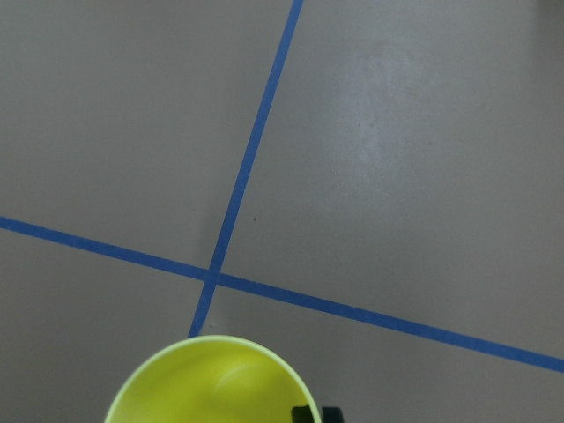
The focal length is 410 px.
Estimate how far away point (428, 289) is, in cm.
33.8
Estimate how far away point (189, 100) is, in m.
0.39
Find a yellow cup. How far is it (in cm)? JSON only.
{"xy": [210, 379], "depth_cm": 20.5}
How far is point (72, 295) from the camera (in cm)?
33.9
